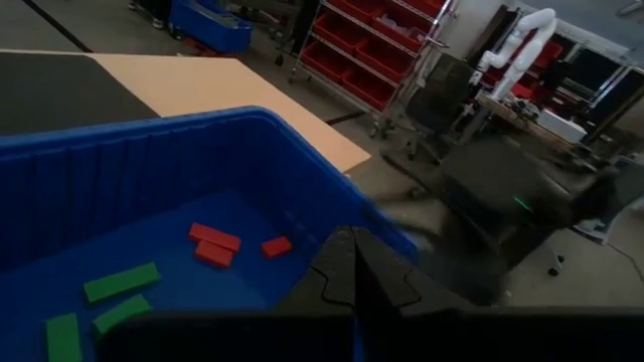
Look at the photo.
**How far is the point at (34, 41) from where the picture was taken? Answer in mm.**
2237 millimeters, roughly.

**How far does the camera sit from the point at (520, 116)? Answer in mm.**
Its depth is about 2203 millimeters.

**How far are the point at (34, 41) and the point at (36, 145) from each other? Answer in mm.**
The distance is about 2730 millimeters.

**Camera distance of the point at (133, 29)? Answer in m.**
It's about 3.063 meters away.

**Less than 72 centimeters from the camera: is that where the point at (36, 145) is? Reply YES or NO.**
YES

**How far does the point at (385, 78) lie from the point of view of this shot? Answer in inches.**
131.7 inches from the camera.

